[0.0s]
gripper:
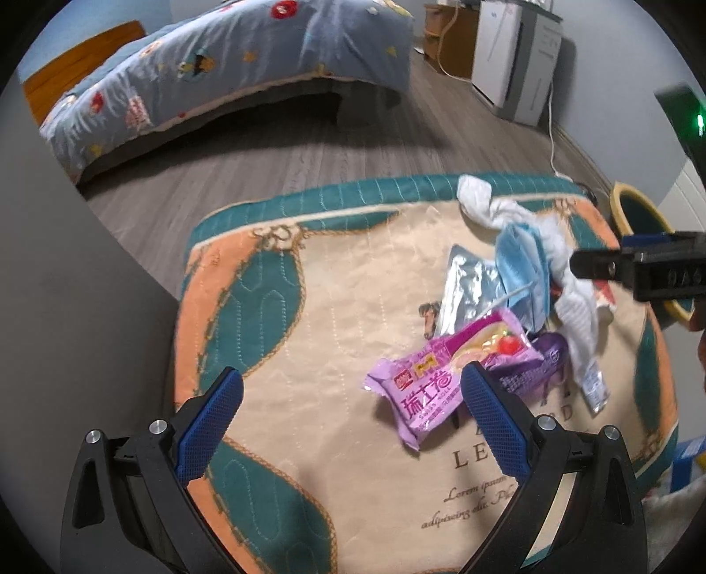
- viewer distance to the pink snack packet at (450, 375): 0.159 m
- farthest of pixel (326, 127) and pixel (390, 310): pixel (326, 127)
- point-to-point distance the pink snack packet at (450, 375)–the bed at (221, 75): 0.938 m
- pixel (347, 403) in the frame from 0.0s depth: 0.174 m
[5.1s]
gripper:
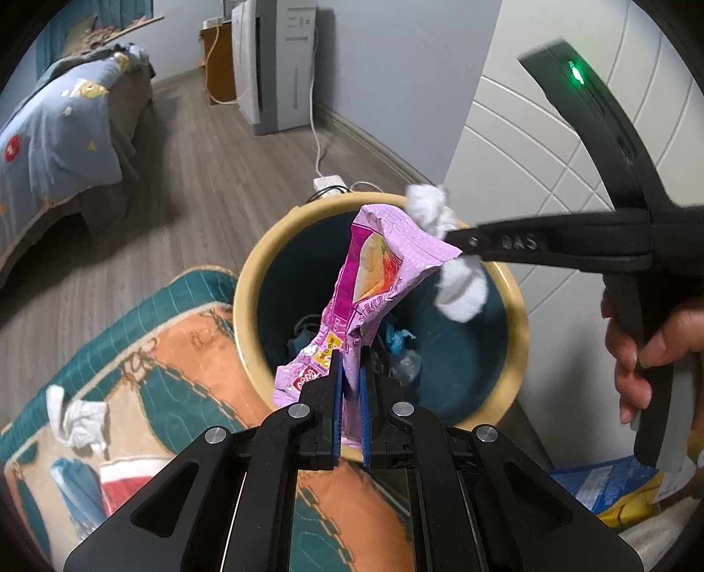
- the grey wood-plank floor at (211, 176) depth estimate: 0.715 m
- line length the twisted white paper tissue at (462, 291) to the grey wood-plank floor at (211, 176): 0.831 m
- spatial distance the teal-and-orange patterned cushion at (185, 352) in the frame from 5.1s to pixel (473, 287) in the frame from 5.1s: 0.228 m
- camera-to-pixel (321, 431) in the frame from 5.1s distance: 0.071 m
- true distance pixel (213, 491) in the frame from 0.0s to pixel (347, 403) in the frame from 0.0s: 0.124 m
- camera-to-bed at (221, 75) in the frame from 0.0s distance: 0.555 m
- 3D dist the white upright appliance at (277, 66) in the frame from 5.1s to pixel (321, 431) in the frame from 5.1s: 1.055 m
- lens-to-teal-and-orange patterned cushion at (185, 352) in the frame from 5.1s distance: 0.190 m
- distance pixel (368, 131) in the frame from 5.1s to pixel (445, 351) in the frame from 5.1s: 0.734 m
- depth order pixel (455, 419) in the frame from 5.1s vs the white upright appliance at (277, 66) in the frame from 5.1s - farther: the white upright appliance at (277, 66) in the frame from 5.1s
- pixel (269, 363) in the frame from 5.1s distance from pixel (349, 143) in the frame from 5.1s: 0.883 m
